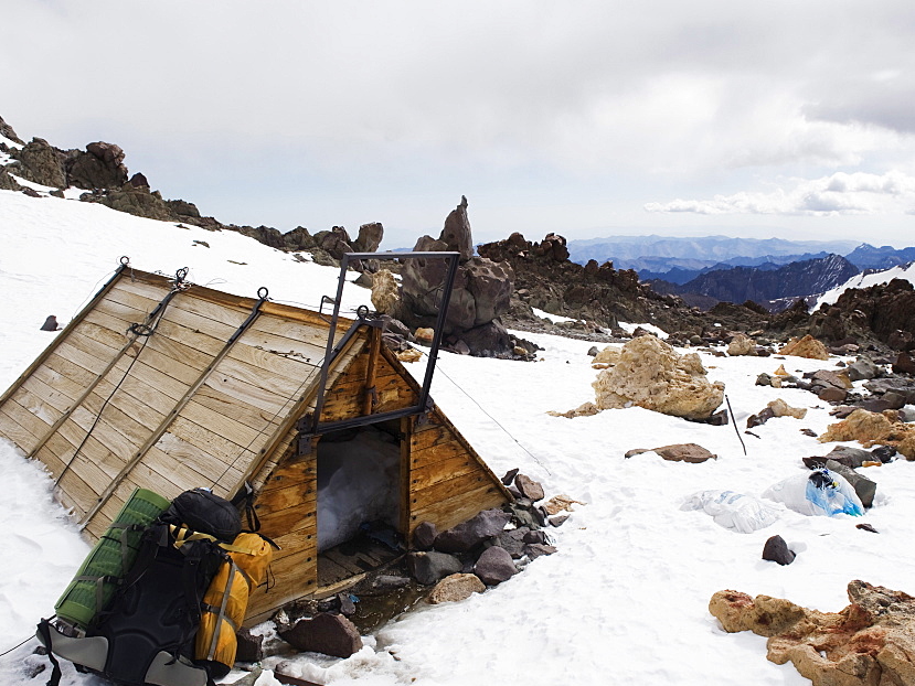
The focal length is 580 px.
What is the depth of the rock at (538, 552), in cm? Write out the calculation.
Opposite edges: (525, 552), (557, 550)
Actual size ≈ 36.6 cm
Size in pixels = sqrt((557 - 525)^2 + (552 - 550)^2) = 32 px
Depth = focal length * actual size / size in pixels = 580 * 36.6 / 32 = 663.4 cm
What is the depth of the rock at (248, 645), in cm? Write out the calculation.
Opposite edges: (249, 630), (249, 663)
Actual size ≈ 26.9 cm
Size in pixels = 663 - 630 = 33 px
Depth = focal length * actual size / size in pixels = 580 * 26.9 / 33 = 472.8 cm
